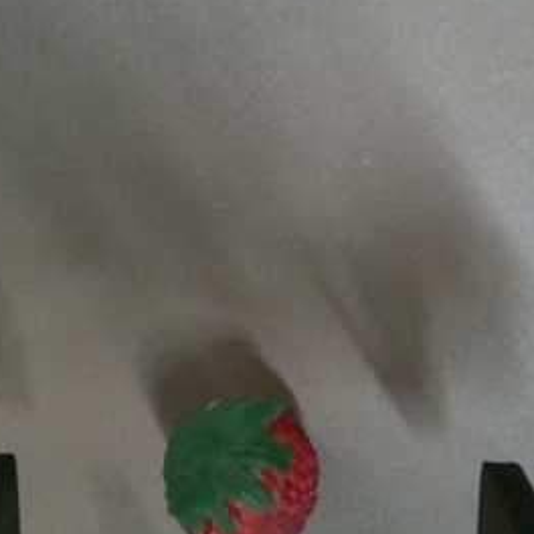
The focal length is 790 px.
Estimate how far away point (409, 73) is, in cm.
15.5
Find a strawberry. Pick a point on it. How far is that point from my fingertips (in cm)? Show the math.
Where the fingertips would meet: at (250, 505), depth ≈ 16.4 cm
Strawberry: at (241, 468), depth ≈ 15.0 cm
Ahead = object depth - fingertip depth = 15.0 - 16.4 = -1.4 cm
Right of the fingertips ≈ -0.1 cm
Down from the fingertips ≈ -1.3 cm
Total distance = sqrt(ahead^2 + right^2 + down^2) = sqrt((-1.4)^2 + (-0.1)^2 + (-1.3)^2) = 1.9 cm
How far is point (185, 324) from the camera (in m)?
0.169
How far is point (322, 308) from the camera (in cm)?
16.6
